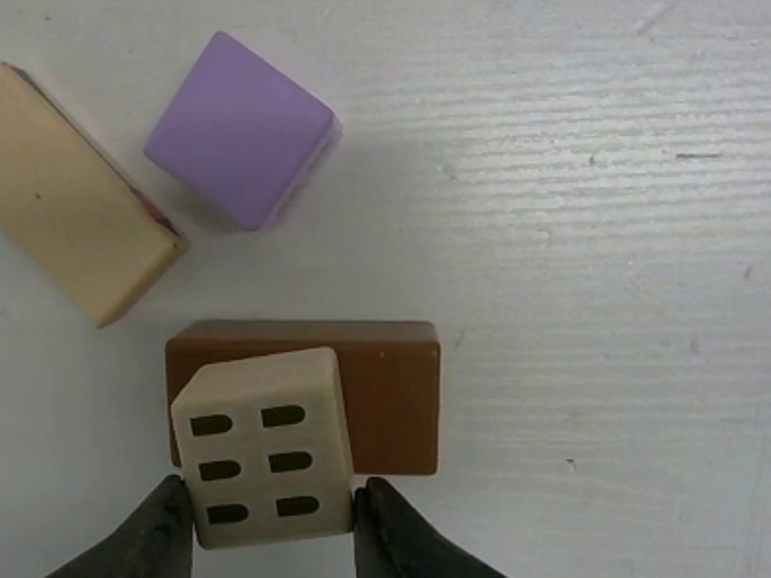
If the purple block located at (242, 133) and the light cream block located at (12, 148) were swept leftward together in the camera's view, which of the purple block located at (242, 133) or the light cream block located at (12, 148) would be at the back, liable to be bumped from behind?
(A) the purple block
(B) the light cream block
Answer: A
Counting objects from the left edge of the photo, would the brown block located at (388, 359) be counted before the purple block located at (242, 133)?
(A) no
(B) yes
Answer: A
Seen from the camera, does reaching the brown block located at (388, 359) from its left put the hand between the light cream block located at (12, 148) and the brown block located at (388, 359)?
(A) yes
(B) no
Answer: A
